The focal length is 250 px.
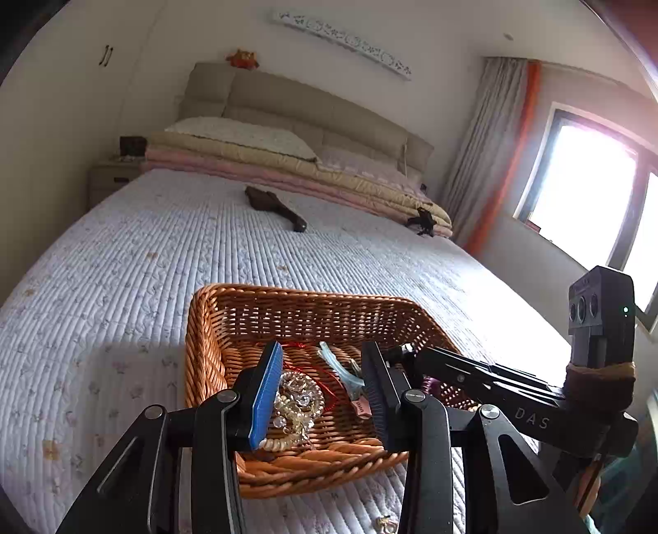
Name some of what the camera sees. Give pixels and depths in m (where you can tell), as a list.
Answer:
- pink clip [360, 407]: 0.209 m
- quilted bed [123, 247]: 0.315 m
- pale blue clip [341, 369]: 0.240 m
- wicker basket [205, 329]

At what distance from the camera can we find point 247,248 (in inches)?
17.93

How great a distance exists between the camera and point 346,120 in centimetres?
147.1

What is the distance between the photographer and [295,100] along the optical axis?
130.4 cm

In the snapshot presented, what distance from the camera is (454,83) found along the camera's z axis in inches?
60.89

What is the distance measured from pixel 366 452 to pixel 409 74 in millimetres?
2251

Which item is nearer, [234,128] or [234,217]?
[234,217]

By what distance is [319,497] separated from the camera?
5.72 inches

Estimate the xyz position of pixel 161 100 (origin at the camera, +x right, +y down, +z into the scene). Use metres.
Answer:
(-1.081, -1.206, 1.095)

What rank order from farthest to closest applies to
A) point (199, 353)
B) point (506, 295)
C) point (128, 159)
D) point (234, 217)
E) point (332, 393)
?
point (128, 159), point (506, 295), point (234, 217), point (332, 393), point (199, 353)

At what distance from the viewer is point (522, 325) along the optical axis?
0.661 metres

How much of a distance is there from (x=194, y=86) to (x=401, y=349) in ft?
5.654

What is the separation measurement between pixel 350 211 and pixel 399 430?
3.550 ft

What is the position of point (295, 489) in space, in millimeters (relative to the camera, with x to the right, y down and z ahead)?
(-16, 115, 104)

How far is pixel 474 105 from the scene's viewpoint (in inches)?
67.63

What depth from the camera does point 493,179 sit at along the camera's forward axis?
65.21 inches

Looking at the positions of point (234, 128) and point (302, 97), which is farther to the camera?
point (302, 97)

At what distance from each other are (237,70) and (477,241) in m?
2.194
